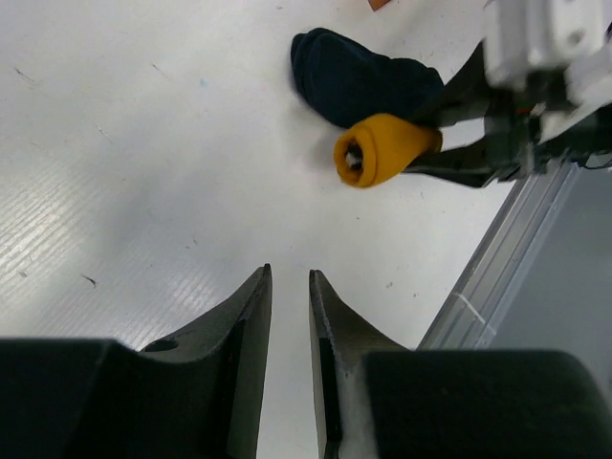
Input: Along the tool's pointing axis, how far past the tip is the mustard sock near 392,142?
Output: 5.7 inches from the fingertips.
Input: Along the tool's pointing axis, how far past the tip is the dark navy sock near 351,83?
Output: 10.1 inches from the fingertips.
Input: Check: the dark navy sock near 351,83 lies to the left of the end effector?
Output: no
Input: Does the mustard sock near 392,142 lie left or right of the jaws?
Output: The mustard sock near 392,142? right.
